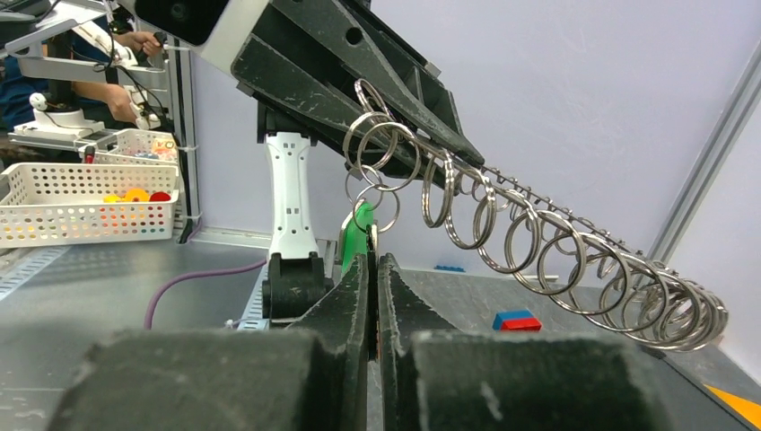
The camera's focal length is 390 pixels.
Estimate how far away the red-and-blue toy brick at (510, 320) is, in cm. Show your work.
Real span ≈ 7.2 cm
Edge pixels: (494, 320), (537, 320)
Span in the image = 537 - 494 = 43 px
Distance from the camera = focal length * real span / span in the image = 390 * 7.2 / 43 = 65.3 cm
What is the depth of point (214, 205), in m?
0.79
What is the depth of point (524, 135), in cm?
74.9
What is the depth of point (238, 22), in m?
0.17
